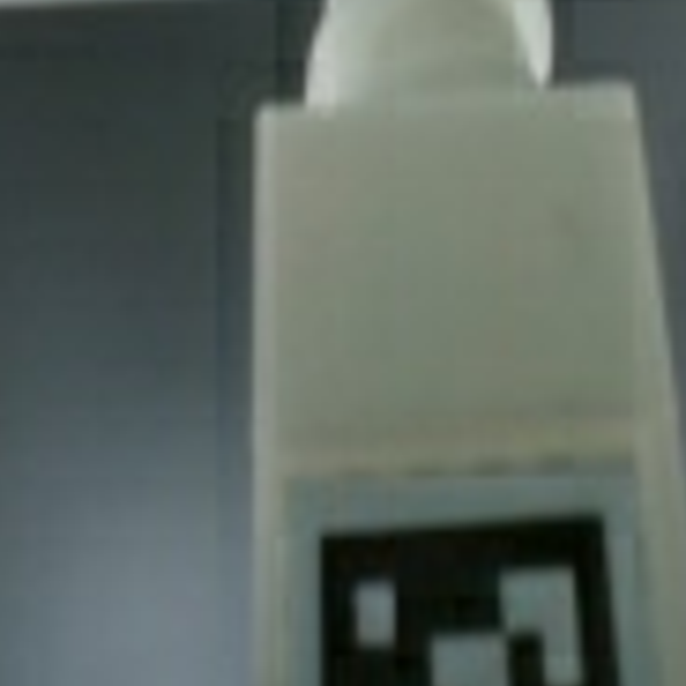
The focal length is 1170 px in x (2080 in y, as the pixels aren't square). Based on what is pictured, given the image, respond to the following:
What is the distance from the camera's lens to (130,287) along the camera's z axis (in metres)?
0.27

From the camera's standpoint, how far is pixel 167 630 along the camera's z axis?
1.111ft

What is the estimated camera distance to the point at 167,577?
0.33m

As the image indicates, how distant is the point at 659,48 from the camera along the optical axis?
0.25 m

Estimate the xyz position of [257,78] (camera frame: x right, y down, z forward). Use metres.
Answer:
(-0.018, -0.031, 0.249)

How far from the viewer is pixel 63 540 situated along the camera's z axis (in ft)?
1.03

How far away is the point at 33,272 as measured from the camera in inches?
10.56

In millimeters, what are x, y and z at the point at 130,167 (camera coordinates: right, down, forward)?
(-46, -21, 256)

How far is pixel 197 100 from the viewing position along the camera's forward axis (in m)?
0.25

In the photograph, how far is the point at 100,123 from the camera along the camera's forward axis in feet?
0.82

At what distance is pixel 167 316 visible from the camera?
27.9cm
